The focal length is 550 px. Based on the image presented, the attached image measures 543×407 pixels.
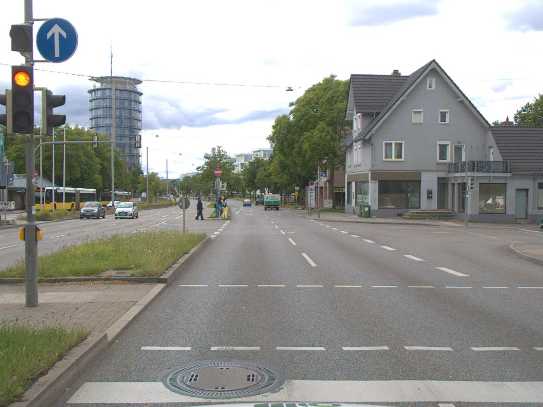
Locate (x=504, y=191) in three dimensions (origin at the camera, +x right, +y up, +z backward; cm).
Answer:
(1752, 87, -4126)

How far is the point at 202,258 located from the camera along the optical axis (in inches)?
554

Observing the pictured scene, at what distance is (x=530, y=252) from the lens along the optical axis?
52.5ft

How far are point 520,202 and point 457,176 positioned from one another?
4.84 meters

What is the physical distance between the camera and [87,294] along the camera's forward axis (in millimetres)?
8567

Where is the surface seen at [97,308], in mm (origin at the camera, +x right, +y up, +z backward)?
(-2391, -1380, -7546)

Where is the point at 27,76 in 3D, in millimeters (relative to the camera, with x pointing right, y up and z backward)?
(-3262, 1616, -7314)

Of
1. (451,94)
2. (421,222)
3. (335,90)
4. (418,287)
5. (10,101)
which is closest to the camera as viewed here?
(10,101)

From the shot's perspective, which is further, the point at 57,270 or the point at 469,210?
the point at 469,210

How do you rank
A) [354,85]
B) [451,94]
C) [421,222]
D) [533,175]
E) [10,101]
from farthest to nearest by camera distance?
[354,85] → [451,94] → [533,175] → [421,222] → [10,101]

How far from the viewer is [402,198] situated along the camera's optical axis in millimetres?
44153

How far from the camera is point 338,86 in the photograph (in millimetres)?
62252

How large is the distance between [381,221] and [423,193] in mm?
8528

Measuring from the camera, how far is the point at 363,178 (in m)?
46.8

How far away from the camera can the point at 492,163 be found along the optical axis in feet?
131

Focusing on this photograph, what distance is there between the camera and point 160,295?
8.71m

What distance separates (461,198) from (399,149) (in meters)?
6.06

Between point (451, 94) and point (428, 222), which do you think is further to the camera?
point (451, 94)

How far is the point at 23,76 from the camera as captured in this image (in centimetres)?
730

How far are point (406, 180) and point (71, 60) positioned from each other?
1532 inches

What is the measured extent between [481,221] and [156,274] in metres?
34.7

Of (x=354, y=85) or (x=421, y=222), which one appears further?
(x=354, y=85)

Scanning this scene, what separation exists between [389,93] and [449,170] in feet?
28.3
